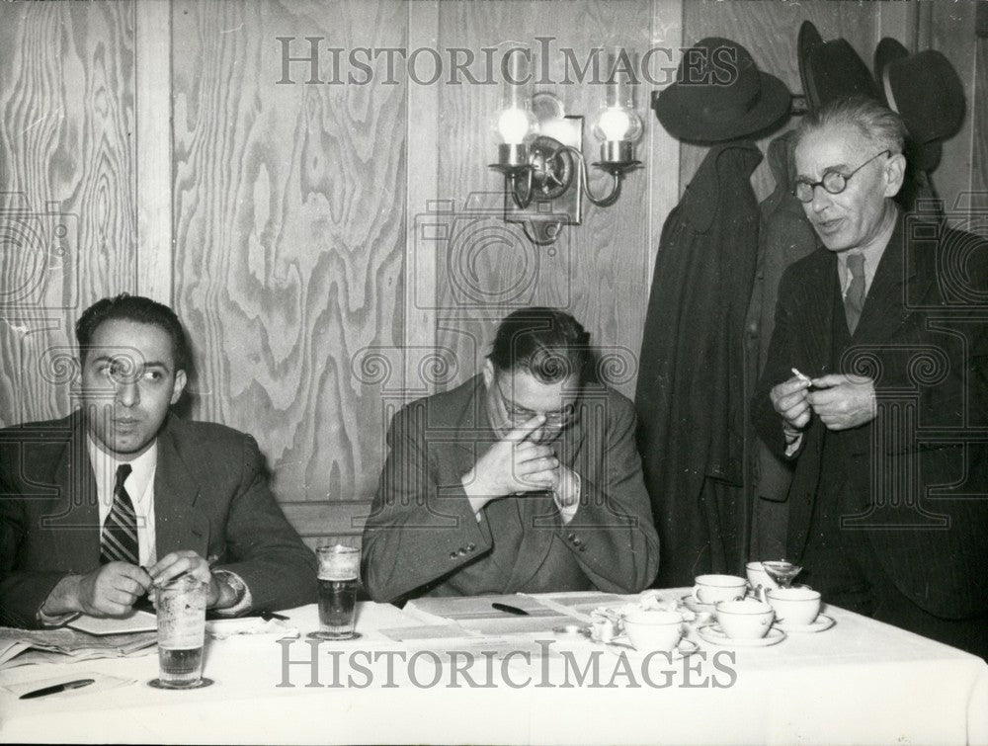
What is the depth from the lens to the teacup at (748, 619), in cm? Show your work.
Edges: (715, 616), (774, 616)
True size parallel to the image plane ≈ 10.2 cm
Size in the image = 774 - 715 = 59 px
Focal length ≈ 1090 px
Distance = focal length * true size / size in the image = 1090 * 10.2 / 59 = 188.4 cm
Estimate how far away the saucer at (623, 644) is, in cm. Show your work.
Edges: (605, 645), (699, 646)
True size parallel to the image plane ≈ 15.8 cm
Size in the image = sqrt((699 - 605)^2 + (646 - 645)^2) = 94 px
Distance = focal length * true size / size in the image = 1090 * 15.8 / 94 = 183.2 cm
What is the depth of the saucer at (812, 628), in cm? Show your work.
Edges: (779, 629), (834, 619)
True size parallel to the image plane ≈ 10.4 cm
Size in the image = sqrt((834 - 779)^2 + (629 - 619)^2) = 56 px
Distance = focal length * true size / size in the image = 1090 * 10.4 / 56 = 202.4 cm
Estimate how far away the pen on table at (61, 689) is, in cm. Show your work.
Edges: (18, 698), (94, 680)
True size parallel to the image plane ≈ 11.0 cm
Size in the image = sqrt((94 - 18)^2 + (698 - 680)^2) = 78 px
Distance = focal length * true size / size in the image = 1090 * 11.0 / 78 = 153.7 cm
